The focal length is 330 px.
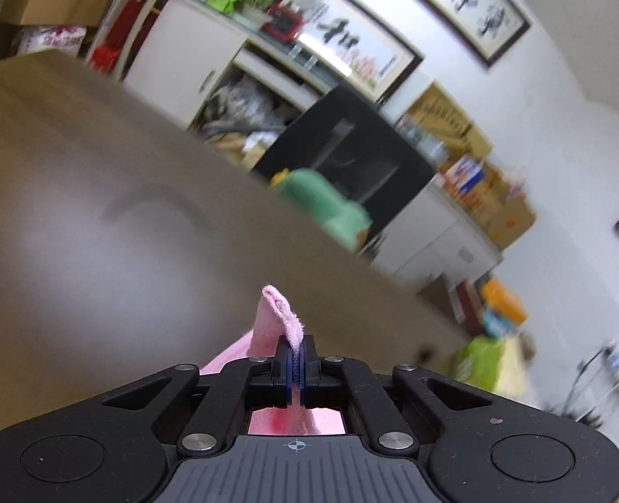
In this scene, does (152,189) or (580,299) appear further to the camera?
(580,299)

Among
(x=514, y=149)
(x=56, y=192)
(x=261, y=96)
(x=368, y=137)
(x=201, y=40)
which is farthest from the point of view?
(x=514, y=149)

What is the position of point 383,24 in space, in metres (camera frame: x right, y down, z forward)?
(0.421, -1.255, 1.486)

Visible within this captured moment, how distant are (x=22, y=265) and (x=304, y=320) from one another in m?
0.264

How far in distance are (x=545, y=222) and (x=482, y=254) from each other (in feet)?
1.392

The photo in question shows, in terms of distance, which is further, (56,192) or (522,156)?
(522,156)

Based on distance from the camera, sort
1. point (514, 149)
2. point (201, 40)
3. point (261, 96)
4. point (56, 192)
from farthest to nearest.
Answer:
point (514, 149) → point (261, 96) → point (201, 40) → point (56, 192)

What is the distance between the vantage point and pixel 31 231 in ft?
0.603

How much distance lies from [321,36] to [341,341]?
1738mm

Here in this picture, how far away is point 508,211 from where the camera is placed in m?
1.520

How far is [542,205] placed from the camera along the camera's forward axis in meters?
1.530

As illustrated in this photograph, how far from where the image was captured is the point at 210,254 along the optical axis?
305 millimetres

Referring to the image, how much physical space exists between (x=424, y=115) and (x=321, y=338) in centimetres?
179.9

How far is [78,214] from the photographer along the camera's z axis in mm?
225

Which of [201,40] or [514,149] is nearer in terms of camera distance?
[201,40]

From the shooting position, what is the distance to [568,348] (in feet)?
3.305

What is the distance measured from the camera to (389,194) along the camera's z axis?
98.2cm

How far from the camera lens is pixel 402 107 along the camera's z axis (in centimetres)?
174.1

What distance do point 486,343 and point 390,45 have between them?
1676mm

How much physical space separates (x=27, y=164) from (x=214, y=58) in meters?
1.194

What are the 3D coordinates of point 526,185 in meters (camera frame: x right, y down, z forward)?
(1.242, -0.387, 1.575)

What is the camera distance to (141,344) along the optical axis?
0.201 meters

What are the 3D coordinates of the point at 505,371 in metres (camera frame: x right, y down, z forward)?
(0.316, 0.187, 0.438)
